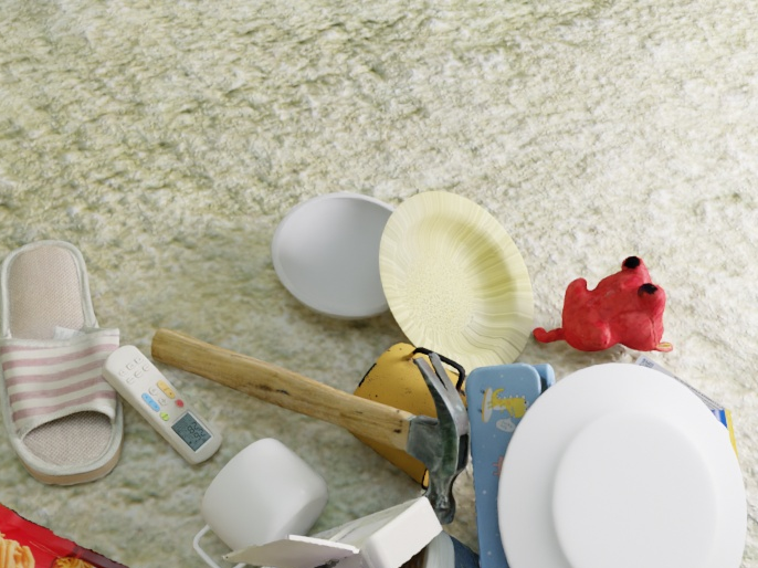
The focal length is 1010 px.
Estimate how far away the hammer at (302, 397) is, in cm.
87.6
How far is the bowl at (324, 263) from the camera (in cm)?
100.8
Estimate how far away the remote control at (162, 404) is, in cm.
90.0
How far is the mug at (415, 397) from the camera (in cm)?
89.1
